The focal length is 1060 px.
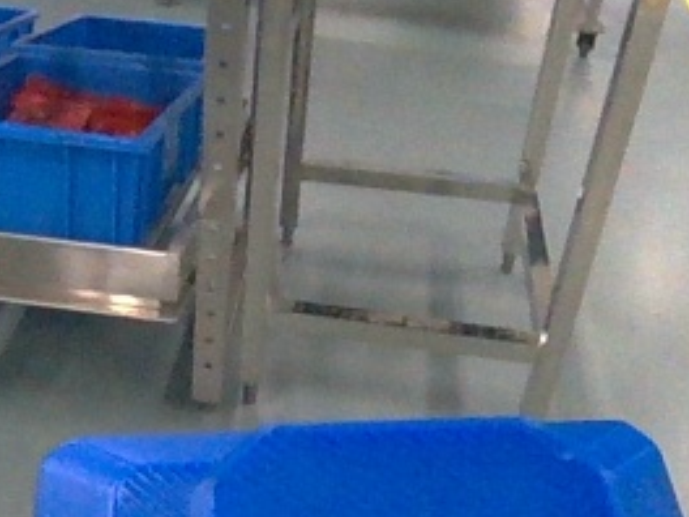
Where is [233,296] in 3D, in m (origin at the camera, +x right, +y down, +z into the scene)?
(-0.177, 0.062, 1.675)

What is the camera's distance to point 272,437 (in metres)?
0.069

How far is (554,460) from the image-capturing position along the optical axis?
7.0 cm

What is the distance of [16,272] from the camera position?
4.769ft

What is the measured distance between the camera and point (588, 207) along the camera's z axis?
1.534m

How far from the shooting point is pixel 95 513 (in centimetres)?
6.7

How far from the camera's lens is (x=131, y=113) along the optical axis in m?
1.769

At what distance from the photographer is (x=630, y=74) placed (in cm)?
143.9

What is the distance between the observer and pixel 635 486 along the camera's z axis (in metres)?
0.070

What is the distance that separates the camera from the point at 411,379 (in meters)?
1.882

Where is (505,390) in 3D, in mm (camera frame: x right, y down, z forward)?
(281, 236, 1889)
